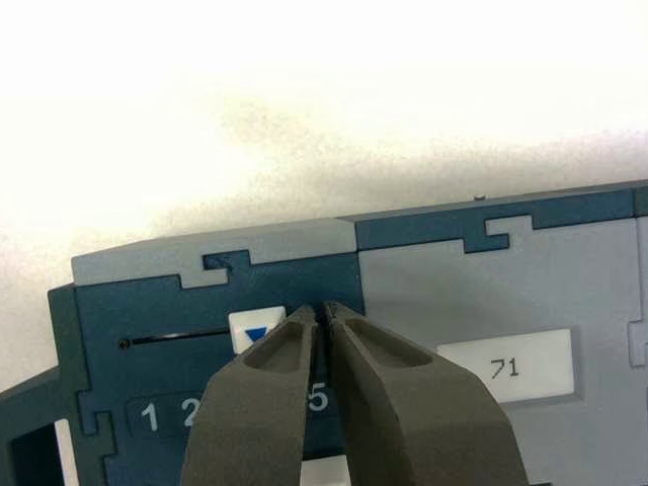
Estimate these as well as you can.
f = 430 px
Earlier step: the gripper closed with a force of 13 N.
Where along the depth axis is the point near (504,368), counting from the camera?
160 mm

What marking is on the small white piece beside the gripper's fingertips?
It has a blue triangle pointing downward.

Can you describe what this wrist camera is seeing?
The two dark fingers of a gripper reach up from the bottom of the view over a blue and grey panel with interlocking edges. The panel has a thin slot, a white piece near the fingertips and some printed numbers. Behind it is a pale, brightly lit surface.

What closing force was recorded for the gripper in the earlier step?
The recorded closing force was 13 N.

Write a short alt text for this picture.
Gripper fingers over a blue and grey panel, next to a white piece at the end of a thin slot.

